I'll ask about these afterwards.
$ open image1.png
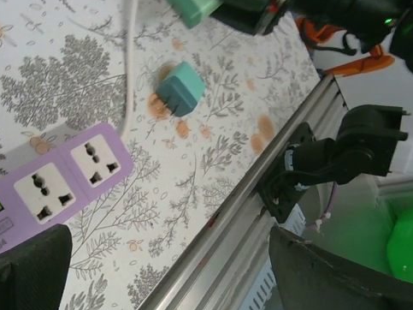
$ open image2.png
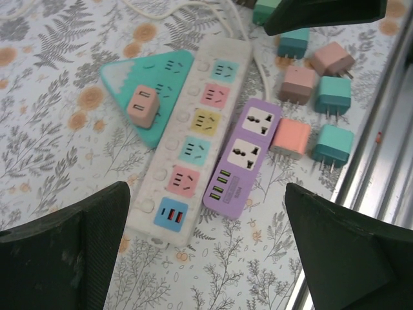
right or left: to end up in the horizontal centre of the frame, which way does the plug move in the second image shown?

left

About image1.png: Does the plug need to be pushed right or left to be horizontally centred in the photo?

right

